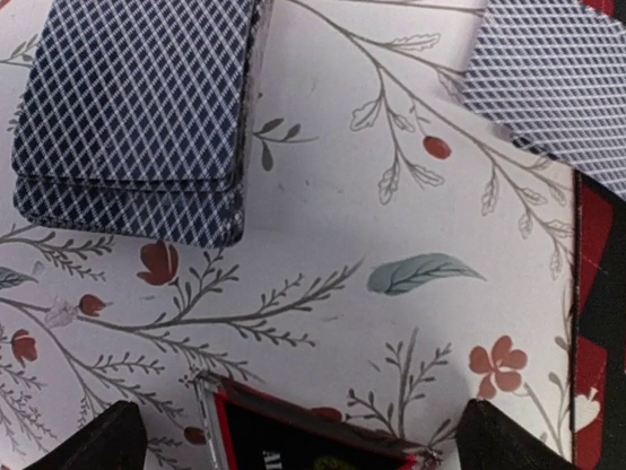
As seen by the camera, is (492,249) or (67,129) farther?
(492,249)

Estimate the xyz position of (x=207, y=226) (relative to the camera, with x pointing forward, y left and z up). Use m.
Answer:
(0.080, 0.022, 0.002)

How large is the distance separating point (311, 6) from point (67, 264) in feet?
0.338

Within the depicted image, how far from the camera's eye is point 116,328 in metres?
0.095

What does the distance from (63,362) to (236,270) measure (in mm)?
62

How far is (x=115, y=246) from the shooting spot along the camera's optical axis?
0.313 feet

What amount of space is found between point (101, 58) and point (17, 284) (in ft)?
0.239

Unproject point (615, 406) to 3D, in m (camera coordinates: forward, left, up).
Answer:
(0.095, -0.103, -0.058)

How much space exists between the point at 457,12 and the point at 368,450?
129 millimetres

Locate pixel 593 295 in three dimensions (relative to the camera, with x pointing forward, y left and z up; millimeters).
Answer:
(95, -85, -18)

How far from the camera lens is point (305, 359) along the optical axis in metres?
0.096

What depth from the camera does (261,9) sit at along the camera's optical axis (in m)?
0.077

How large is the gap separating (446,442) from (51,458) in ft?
0.330

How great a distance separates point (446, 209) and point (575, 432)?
87mm

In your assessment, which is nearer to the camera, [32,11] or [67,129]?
[67,129]

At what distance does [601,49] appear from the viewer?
0.093 meters

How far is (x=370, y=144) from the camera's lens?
0.098 m

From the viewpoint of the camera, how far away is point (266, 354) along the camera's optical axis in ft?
0.313

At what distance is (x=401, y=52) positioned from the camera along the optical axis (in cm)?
9.9

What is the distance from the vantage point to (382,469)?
0.296 feet
